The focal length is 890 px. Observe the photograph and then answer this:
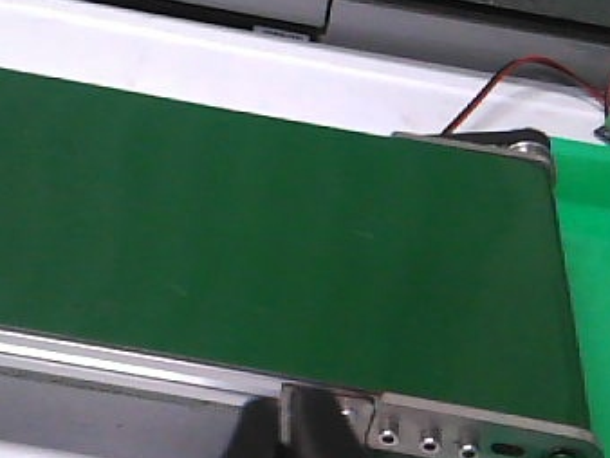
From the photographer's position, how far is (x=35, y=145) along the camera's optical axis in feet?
1.218

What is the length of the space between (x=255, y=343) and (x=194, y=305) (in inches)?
1.07

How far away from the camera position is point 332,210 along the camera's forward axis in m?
0.372

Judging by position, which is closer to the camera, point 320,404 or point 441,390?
point 320,404

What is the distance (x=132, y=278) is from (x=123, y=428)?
61mm

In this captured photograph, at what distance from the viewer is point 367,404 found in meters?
0.307

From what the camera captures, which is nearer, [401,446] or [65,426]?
[401,446]

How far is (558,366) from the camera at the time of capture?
0.328 m

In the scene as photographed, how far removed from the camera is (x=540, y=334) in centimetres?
33.8

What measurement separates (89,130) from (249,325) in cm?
12.4

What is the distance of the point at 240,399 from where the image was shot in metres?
0.313

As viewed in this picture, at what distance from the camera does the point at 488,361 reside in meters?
0.325

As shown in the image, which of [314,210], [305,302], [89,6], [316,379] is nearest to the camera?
[316,379]

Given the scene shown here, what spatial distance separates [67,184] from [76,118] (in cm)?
4.3

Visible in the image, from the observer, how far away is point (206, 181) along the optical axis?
373 millimetres

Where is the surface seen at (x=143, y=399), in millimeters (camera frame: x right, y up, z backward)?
(-58, -62, -320)

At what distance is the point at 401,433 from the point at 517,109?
1.013 ft

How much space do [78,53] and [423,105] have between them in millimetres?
214

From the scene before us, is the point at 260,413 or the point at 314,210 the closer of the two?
the point at 260,413

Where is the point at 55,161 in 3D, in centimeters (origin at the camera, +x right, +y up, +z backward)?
(-10.4, 2.8, -36.6)

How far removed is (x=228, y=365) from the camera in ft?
1.010

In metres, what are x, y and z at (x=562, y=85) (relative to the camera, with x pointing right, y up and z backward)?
(0.169, 0.094, -0.590)

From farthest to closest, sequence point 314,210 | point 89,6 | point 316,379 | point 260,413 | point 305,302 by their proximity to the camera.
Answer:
point 89,6 → point 314,210 → point 305,302 → point 316,379 → point 260,413
